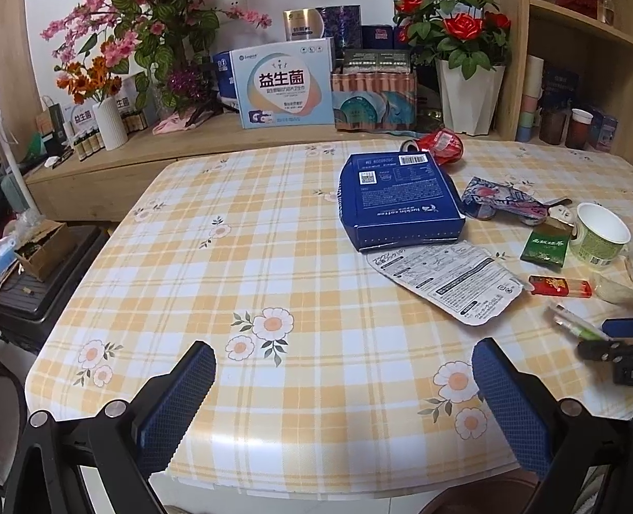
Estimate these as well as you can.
### How much greater is the camera distance to the spot at <366, 49> than to the spot at <158, 491>?
20.1 cm more distance.

### distance from camera to the spot at <431, 195>?
It's roughly 34.6 cm from the lens.

### For the spot at <210, 88> and the spot at <242, 299>, which is farther from the camera?
The spot at <210, 88> is farther.

